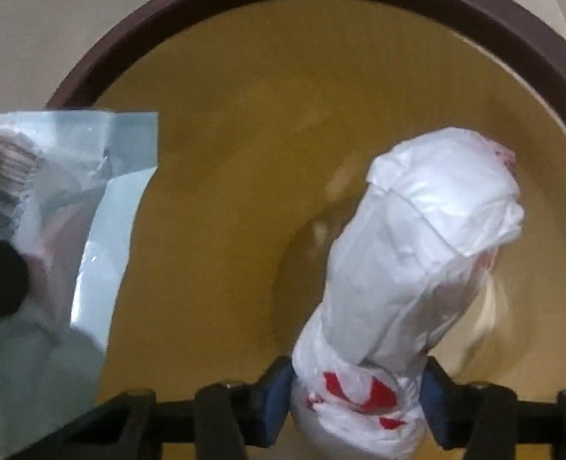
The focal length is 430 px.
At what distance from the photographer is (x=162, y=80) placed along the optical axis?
0.511 ft

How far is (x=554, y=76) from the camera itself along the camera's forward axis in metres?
0.094

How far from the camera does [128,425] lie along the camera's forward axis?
0.074 meters

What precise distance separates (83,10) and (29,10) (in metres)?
0.063

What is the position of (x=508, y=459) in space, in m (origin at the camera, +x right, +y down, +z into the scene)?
(0.036, 0.038, 0.056)

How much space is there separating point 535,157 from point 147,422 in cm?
13.1

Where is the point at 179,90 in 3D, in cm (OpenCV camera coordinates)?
(-4.2, -5.5, 16.2)

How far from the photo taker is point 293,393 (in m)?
0.121

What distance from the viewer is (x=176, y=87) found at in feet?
0.525

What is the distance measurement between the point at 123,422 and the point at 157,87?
12.2 centimetres

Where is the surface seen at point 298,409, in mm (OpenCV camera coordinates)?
(3, 52, 119)

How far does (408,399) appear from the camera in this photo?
11.1cm

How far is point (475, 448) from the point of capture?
0.061m

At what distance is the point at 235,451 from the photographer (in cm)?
6.8

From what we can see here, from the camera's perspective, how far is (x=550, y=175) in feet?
0.378

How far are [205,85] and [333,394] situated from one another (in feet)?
0.404
